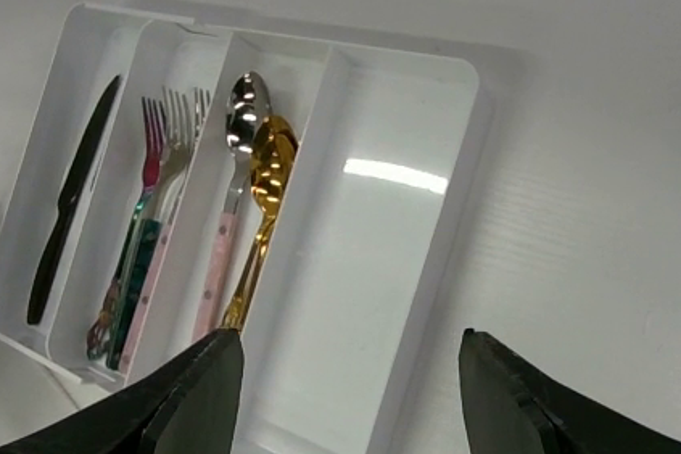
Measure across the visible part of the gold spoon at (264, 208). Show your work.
Real size ≈ 13.9 cm
Edges: (244, 324), (280, 118)
Size in the image = √((280 − 244)² + (324 − 118)²) = 209 px
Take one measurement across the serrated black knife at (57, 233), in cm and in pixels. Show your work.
Real size ≈ 20.6 cm
Edges: (28, 322), (108, 84)
Size in the image = √((108 − 28)² + (322 − 84)²) = 251 px
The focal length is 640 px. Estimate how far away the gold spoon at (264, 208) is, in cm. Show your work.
Depth = focal length × real size / size in the image = 640 × 13.9 / 209 = 42.6 cm
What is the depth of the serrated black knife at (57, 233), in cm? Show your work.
Depth = focal length × real size / size in the image = 640 × 20.6 / 251 = 52.5 cm
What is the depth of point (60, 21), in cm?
56.3
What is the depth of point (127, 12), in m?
0.47
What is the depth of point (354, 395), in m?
0.39
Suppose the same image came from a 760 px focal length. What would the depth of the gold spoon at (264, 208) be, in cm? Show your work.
Depth = focal length × real size / size in the image = 760 × 13.9 / 209 = 50.5 cm
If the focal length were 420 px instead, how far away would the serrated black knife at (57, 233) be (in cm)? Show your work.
Depth = focal length × real size / size in the image = 420 × 20.6 / 251 = 34.5 cm
